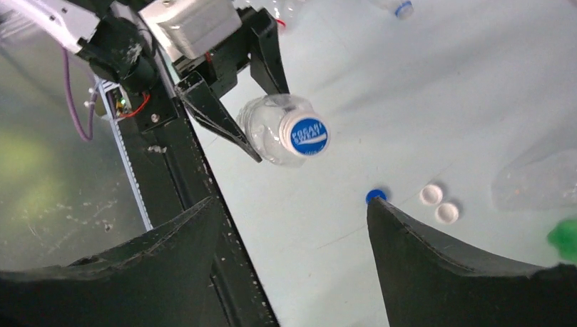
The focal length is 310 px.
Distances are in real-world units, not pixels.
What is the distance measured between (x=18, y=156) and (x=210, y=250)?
0.634m

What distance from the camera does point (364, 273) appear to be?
455 mm

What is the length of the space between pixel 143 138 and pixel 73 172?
13.9 centimetres

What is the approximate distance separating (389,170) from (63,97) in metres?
0.615

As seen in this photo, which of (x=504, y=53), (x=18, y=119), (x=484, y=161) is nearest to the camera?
(x=484, y=161)

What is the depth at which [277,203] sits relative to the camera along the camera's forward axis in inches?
19.51

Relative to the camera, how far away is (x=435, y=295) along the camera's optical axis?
0.236 feet

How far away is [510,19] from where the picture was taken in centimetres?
53.9

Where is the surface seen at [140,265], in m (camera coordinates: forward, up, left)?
(0.074, -0.025, 0.036)

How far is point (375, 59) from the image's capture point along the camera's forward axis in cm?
54.3

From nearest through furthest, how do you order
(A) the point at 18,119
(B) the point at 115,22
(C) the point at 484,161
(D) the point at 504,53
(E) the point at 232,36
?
1. (E) the point at 232,36
2. (B) the point at 115,22
3. (C) the point at 484,161
4. (D) the point at 504,53
5. (A) the point at 18,119

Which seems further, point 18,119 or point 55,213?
point 18,119

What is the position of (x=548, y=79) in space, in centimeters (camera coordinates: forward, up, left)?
(50.3, 14.1, -43.7)

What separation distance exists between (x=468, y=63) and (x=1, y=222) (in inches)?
33.64

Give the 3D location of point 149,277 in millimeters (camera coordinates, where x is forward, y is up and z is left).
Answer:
(78, -29, 35)

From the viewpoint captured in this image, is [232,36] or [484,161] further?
[484,161]

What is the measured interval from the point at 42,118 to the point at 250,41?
1.767 ft

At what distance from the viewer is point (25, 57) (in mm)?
624

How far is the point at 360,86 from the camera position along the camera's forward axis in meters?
0.533

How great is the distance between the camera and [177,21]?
17.5 cm

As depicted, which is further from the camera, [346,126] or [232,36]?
[346,126]

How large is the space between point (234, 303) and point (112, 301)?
439 mm

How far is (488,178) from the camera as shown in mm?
470
